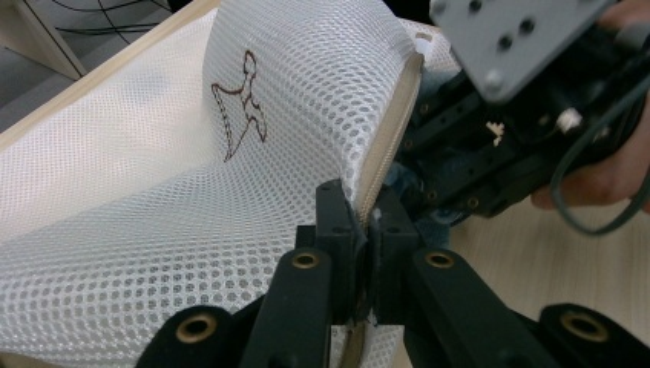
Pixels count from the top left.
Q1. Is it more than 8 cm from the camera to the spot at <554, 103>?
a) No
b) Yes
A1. b)

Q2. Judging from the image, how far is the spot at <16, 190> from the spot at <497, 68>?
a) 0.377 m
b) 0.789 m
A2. a)

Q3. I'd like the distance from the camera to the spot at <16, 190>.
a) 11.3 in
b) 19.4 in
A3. a)

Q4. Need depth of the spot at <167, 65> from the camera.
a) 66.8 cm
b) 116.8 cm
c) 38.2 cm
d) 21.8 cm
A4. c)

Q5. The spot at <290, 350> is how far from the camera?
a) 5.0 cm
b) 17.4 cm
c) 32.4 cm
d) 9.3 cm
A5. a)

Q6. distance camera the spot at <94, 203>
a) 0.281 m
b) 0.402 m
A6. a)

